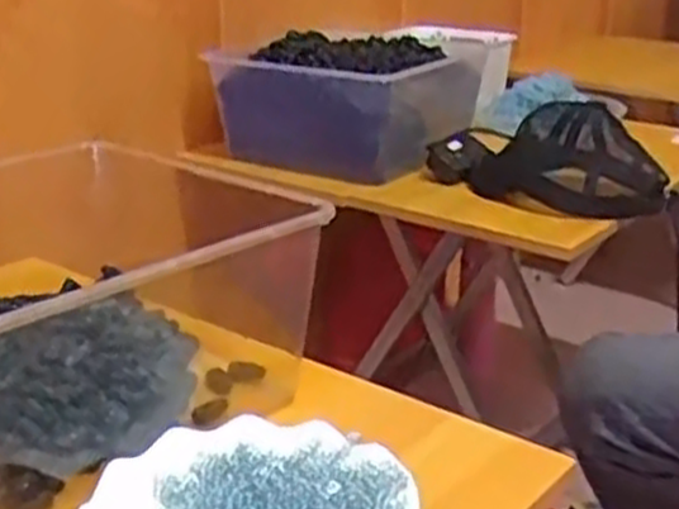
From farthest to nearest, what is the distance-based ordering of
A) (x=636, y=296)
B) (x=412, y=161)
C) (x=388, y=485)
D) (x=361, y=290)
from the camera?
(x=636, y=296) > (x=361, y=290) > (x=412, y=161) > (x=388, y=485)

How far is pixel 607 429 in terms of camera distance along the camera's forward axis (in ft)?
3.28

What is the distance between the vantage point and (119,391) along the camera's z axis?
2.234 ft

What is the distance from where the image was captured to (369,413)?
0.69 metres

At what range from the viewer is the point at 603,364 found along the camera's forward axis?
39.89 inches

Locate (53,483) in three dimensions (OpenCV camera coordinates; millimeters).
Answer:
(-176, 141, 606)

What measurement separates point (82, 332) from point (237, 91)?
603 mm

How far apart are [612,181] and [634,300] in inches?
49.42

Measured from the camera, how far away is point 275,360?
772 mm

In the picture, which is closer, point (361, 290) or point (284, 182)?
point (284, 182)

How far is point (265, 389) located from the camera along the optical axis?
74.7cm

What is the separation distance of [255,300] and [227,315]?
2.9 cm

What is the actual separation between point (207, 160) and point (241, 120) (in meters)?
0.10

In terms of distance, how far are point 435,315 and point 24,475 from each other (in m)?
0.86

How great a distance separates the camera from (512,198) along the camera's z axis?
1.17 metres

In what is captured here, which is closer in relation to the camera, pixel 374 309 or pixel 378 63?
pixel 378 63

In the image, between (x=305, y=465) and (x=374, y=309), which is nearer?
(x=305, y=465)

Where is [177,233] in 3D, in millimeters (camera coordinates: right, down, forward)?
(-216, -28, 1305)

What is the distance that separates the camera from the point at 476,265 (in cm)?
178.5

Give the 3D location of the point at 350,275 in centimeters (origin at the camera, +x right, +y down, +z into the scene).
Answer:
(1.6, 3.2, 148.1)

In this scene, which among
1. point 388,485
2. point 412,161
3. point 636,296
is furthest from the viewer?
point 636,296

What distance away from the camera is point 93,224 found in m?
1.25

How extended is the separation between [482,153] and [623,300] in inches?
48.99
